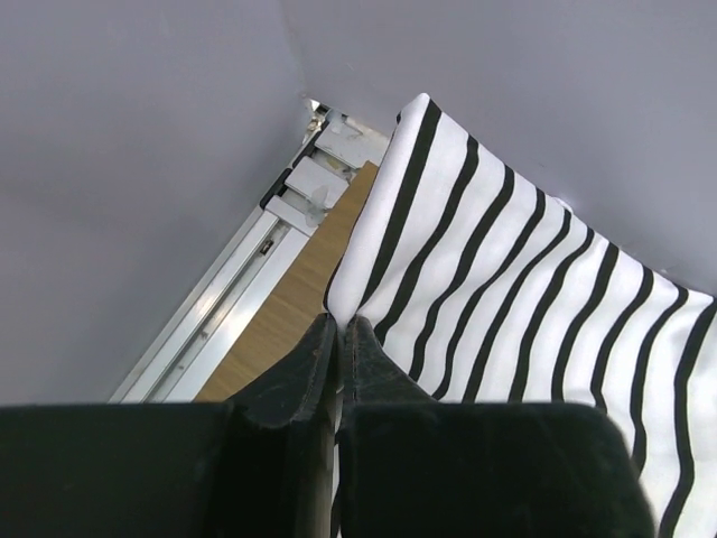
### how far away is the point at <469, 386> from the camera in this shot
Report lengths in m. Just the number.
0.187

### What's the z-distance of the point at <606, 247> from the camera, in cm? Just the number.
19.9

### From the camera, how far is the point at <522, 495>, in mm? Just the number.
30

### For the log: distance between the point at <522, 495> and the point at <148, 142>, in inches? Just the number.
7.1

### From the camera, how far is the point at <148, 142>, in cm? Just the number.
16.8

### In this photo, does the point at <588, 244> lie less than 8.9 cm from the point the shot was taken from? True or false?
False

